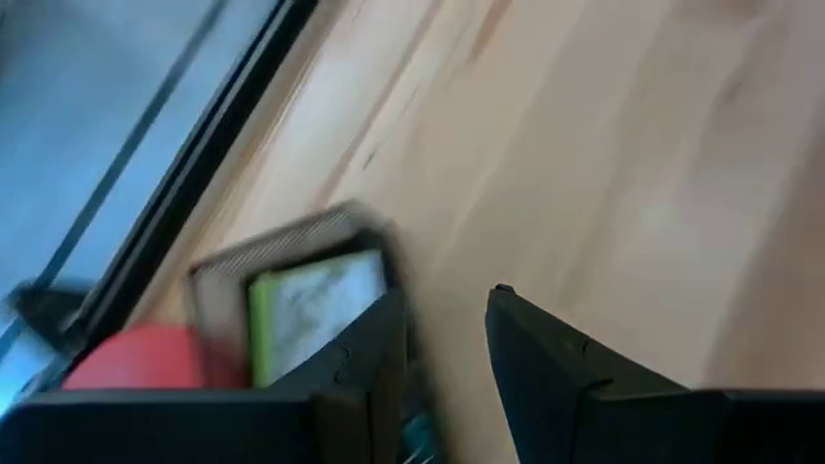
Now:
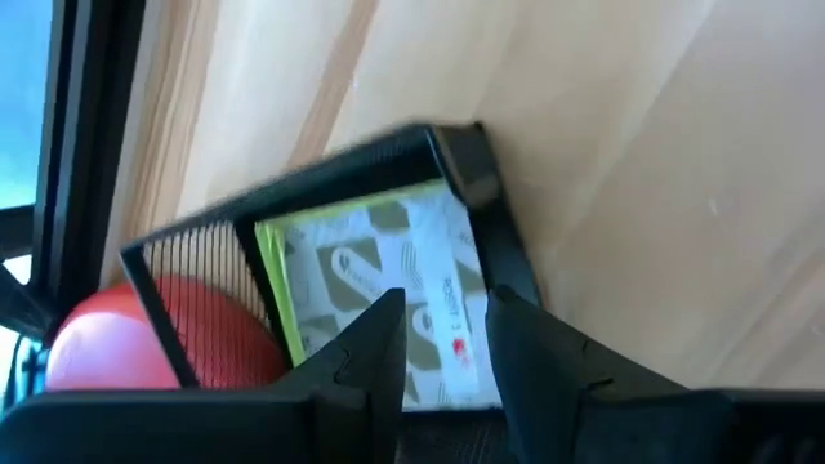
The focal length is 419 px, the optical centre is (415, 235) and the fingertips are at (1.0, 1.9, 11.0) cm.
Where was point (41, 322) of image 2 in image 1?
[68, 355]
